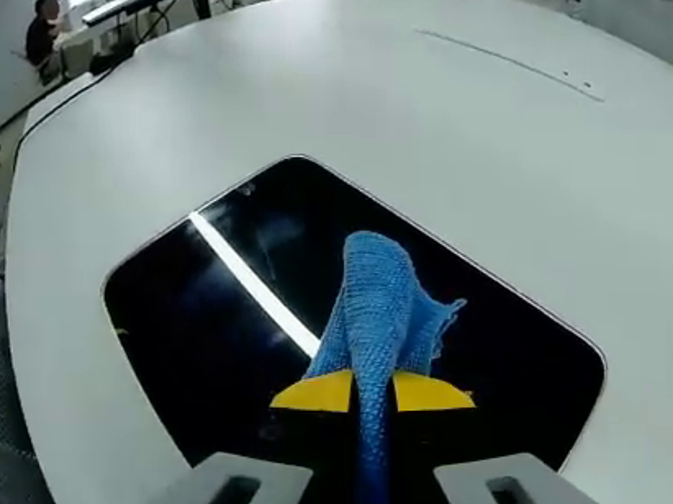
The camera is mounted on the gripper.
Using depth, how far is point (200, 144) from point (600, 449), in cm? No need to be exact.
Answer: 32
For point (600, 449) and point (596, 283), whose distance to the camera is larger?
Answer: point (596, 283)
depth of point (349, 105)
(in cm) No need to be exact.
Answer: 27
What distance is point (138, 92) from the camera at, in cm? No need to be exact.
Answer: 35
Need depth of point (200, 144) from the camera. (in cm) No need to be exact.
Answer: 25
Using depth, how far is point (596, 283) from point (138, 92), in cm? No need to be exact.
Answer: 49
